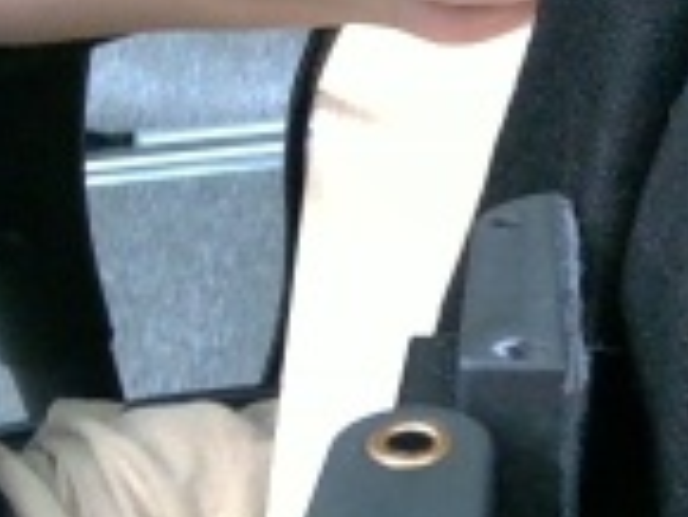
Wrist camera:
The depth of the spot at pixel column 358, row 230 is 377 mm.
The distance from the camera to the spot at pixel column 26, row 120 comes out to 495 mm.
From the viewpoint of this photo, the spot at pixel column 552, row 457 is 76 mm away.
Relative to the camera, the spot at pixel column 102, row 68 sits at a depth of 1597 mm.
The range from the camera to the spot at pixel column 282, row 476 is 320 mm.
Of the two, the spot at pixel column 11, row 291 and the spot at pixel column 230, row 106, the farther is the spot at pixel column 230, row 106.
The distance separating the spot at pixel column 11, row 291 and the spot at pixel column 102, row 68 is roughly 1086 mm.
